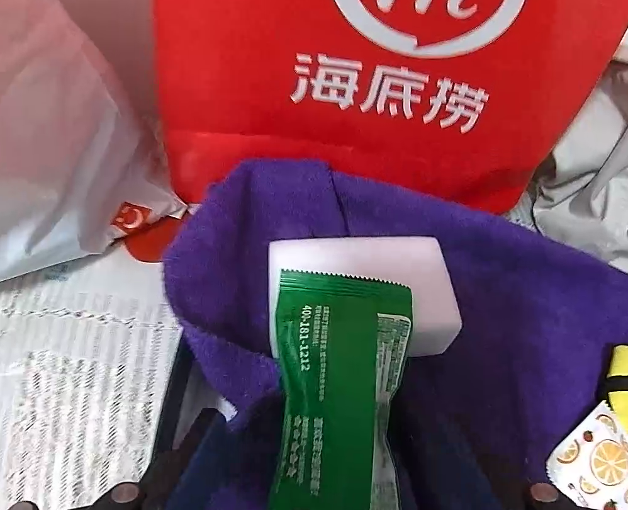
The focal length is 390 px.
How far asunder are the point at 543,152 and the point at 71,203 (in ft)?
0.864

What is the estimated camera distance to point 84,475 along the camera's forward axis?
12.9 centimetres

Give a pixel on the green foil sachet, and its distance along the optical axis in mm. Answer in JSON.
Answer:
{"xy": [331, 432], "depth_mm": 125}

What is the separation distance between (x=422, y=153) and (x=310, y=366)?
0.133 metres

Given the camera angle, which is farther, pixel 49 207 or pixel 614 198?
pixel 614 198

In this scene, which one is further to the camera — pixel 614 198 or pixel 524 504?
pixel 614 198

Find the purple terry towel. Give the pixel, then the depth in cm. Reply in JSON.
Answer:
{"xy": [516, 331], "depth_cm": 20.8}

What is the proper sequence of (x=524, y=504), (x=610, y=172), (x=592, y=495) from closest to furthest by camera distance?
(x=524, y=504), (x=592, y=495), (x=610, y=172)

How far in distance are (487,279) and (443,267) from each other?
0.074m

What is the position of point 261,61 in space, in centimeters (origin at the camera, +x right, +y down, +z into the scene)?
(-2.5, -9.0, 16.1)

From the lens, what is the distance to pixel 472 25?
0.141 meters

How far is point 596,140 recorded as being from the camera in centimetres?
20.3

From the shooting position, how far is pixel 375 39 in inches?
5.96

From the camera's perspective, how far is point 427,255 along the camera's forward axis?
6.78 inches

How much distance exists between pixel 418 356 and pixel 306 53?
0.151 meters

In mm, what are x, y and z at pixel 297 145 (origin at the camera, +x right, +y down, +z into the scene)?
(-9, -59, 202)

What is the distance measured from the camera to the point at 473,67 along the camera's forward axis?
0.160 meters

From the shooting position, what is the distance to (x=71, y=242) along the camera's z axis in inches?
6.77

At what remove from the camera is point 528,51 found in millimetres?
148

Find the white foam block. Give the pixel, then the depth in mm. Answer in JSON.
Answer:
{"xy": [419, 298], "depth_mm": 158}
